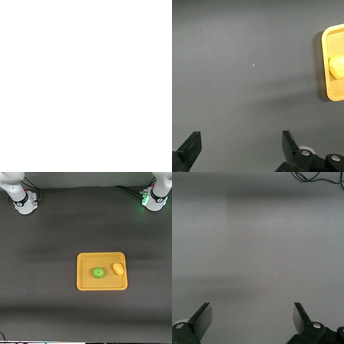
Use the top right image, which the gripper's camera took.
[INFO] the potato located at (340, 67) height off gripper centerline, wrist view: up 4.0 inches
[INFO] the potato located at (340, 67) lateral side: right
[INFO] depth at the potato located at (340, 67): 18.1 inches
